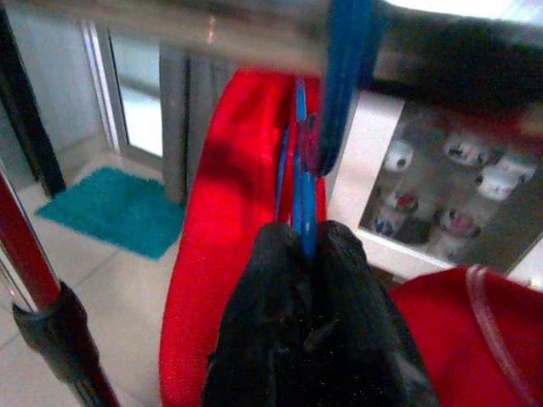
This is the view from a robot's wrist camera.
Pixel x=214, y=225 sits 130 mm from the camera.
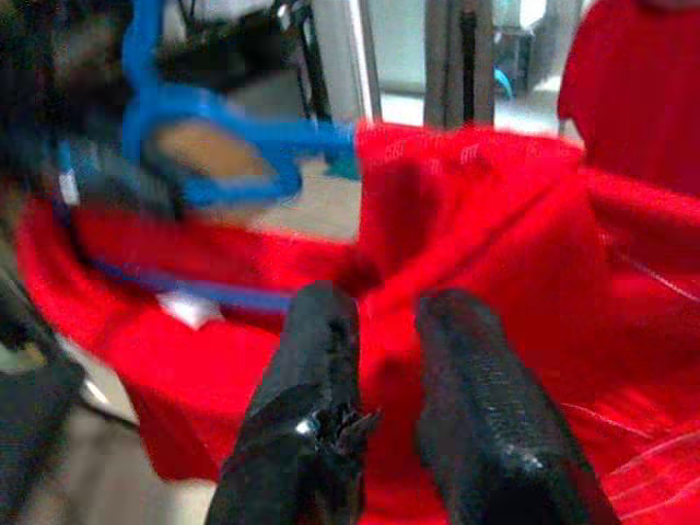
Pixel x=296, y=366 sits 68 mm from the camera.
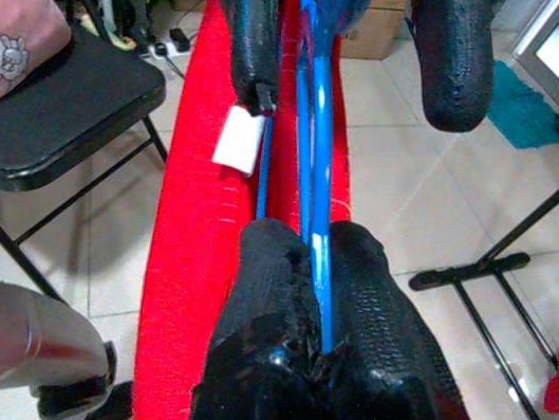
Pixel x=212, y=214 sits 152 mm from the camera.
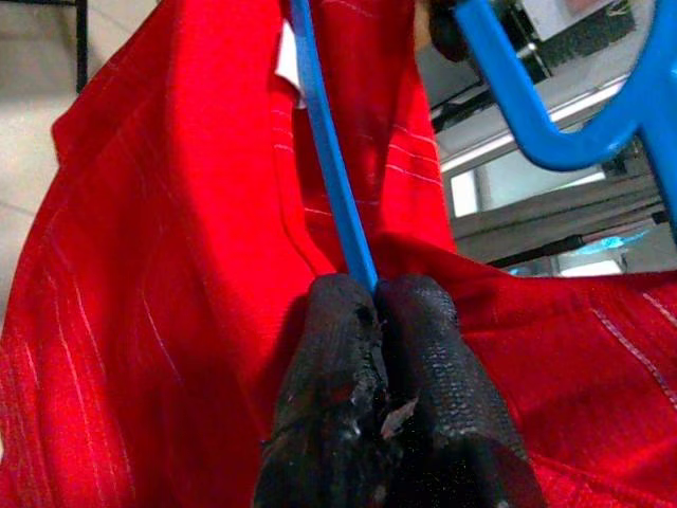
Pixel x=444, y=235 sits 174 mm from the camera.
